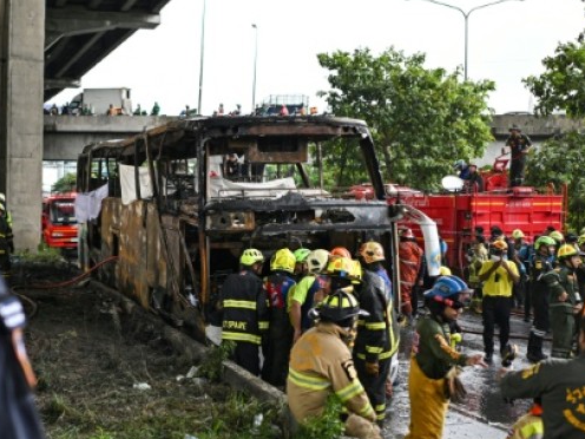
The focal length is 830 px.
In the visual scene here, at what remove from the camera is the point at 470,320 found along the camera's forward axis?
1533cm

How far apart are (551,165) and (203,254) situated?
40.7 ft

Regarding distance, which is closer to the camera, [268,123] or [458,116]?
[268,123]

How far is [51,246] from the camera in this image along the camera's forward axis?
25842 mm

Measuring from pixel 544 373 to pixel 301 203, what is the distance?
16.2 feet

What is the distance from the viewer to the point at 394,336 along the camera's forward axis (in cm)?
795

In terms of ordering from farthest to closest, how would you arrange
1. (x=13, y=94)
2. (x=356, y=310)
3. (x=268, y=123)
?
(x=13, y=94) → (x=268, y=123) → (x=356, y=310)

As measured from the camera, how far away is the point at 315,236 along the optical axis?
32.3 feet

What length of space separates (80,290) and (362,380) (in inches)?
360

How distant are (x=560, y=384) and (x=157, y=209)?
23.1 ft

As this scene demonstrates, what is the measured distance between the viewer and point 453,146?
1074 inches

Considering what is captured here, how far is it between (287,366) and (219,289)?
1199mm

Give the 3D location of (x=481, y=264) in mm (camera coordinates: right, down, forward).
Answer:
(2914, 714, 13331)

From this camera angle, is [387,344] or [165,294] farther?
[165,294]

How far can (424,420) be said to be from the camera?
5860 millimetres

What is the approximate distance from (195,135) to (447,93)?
1898 cm

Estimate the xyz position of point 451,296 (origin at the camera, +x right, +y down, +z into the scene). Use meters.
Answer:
(1.12, 0.55, 6.08)

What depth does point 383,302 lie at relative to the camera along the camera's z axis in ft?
24.7

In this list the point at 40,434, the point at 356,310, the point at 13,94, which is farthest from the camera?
the point at 13,94

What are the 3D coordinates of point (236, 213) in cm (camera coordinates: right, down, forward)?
(-62, -7, 910)

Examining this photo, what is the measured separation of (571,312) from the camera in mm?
9794

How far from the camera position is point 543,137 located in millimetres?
40911
